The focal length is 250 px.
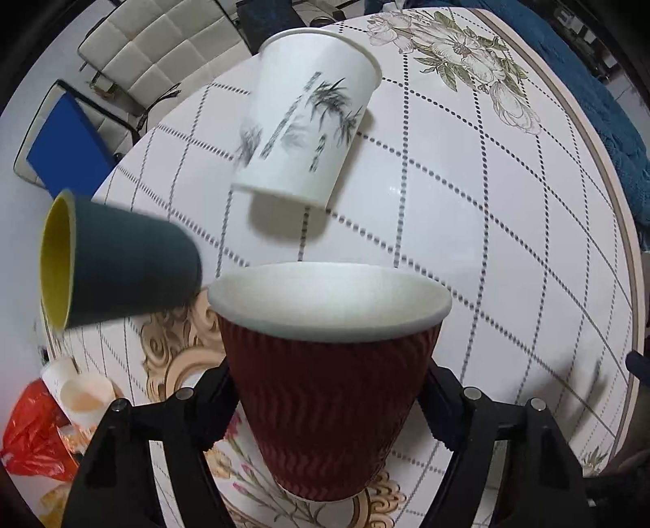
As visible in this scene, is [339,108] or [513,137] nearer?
[339,108]

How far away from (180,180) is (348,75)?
0.481 feet

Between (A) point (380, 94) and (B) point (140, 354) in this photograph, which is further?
(B) point (140, 354)

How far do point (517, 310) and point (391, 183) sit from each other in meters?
0.116

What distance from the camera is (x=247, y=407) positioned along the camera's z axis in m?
0.075

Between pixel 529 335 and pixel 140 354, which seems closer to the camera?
pixel 529 335

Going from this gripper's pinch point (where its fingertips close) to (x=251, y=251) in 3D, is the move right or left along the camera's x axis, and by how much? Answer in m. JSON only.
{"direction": "left", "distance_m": 0.047}

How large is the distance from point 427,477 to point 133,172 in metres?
0.371

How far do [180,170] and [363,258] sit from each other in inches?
6.21

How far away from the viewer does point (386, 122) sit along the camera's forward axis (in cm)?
13.8

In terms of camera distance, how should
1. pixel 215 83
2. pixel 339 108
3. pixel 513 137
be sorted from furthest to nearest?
pixel 215 83, pixel 513 137, pixel 339 108

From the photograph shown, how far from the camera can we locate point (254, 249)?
0.153 meters

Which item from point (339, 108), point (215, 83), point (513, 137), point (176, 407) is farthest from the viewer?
point (215, 83)

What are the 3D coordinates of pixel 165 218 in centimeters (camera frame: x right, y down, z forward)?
(-12.8, -4.5, 16.4)

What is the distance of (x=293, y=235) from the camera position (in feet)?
0.486

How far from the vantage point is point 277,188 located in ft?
0.324

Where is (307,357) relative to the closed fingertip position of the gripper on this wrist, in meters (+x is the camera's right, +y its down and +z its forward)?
(-0.004, -0.016, -0.075)

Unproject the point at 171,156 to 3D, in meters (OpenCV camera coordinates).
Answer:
(-0.132, -0.100, 0.164)

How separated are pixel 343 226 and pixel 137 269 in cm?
11.6

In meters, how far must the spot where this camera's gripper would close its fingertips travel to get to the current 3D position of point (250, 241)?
0.077

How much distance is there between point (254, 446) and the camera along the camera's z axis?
0.155 meters

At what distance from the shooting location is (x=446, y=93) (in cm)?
13.1

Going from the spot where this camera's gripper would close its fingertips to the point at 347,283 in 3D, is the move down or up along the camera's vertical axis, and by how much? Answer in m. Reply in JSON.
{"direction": "up", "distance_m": 0.031}

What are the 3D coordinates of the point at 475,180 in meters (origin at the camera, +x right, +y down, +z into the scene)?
(0.095, -0.060, 0.130)

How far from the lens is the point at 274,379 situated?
0.060m

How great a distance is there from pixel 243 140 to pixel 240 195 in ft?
0.192

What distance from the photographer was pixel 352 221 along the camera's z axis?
143 millimetres
